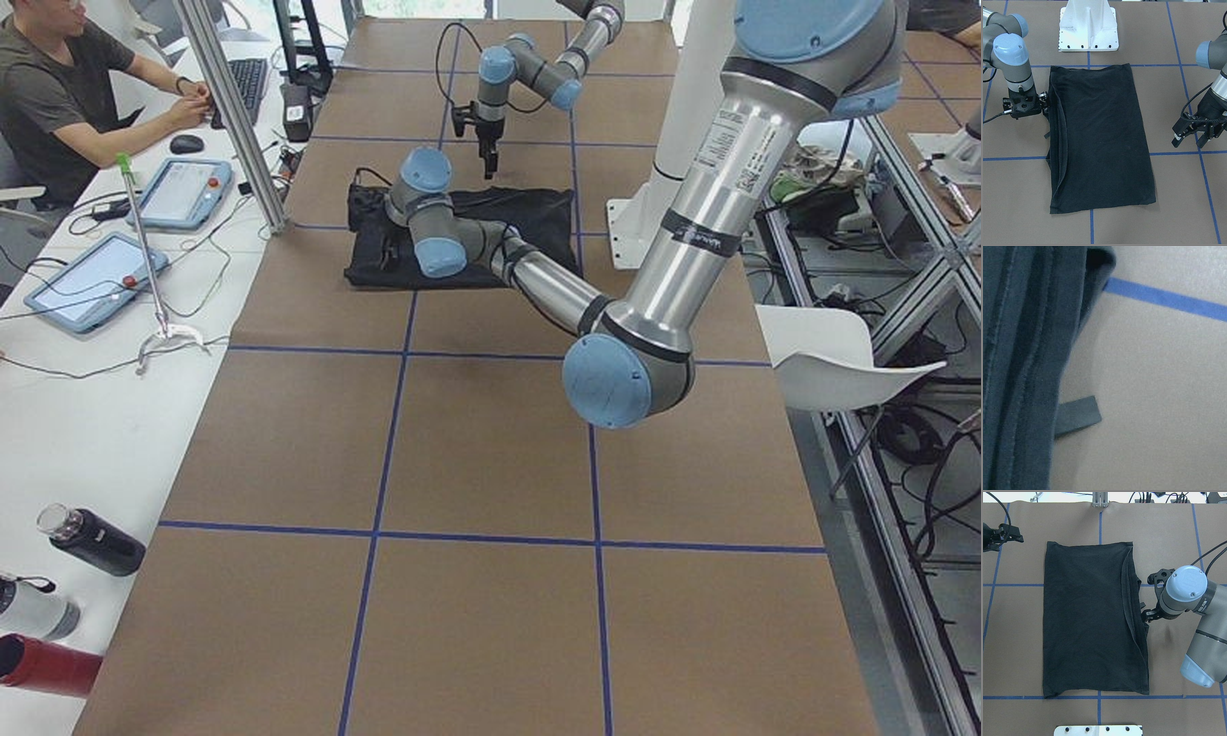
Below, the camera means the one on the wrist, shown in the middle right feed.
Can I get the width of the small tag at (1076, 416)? about 1.7 centimeters
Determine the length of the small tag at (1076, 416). about 2.6 centimeters
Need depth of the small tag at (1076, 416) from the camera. about 18.3 centimeters
